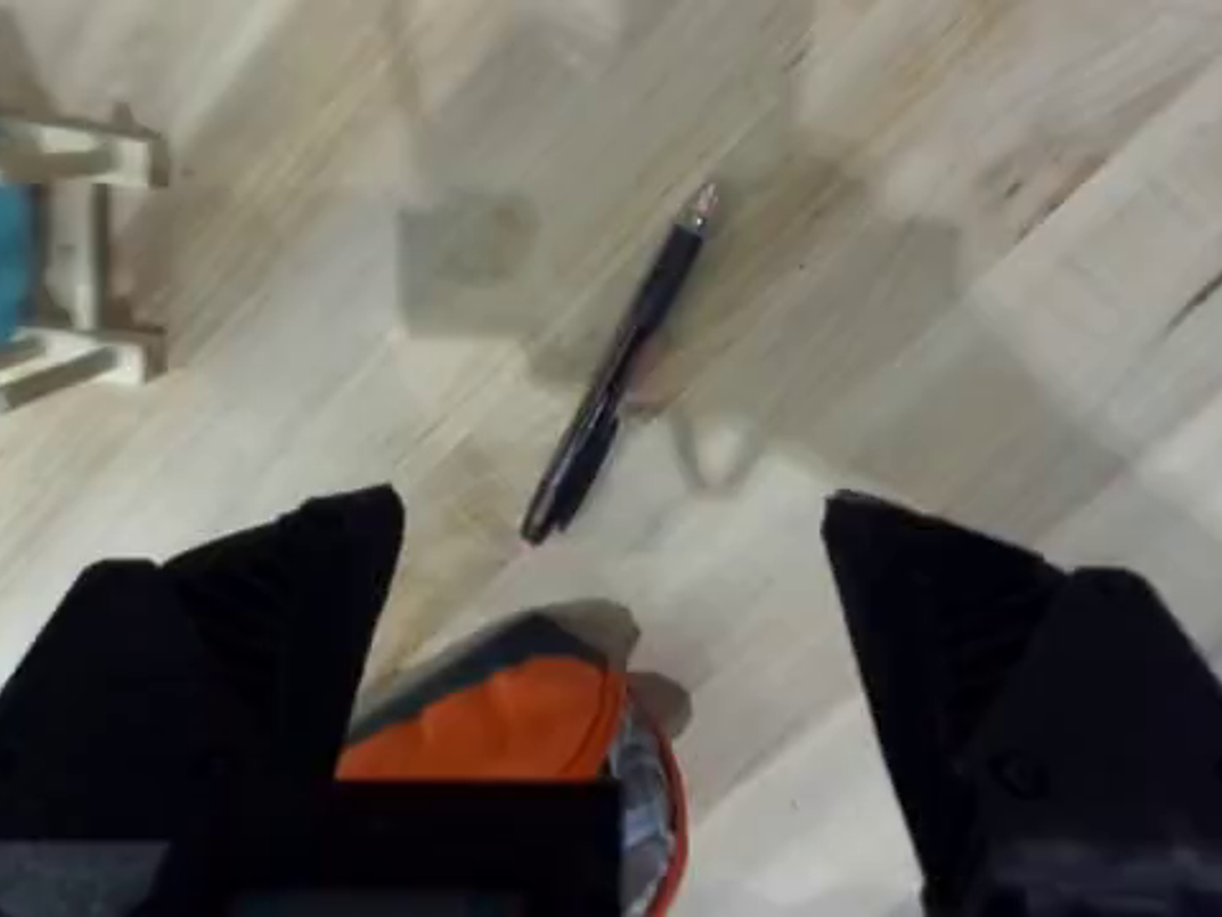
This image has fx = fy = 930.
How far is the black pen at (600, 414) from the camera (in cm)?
33.6
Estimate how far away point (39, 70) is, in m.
0.311
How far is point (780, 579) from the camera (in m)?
0.356
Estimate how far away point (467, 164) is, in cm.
31.3
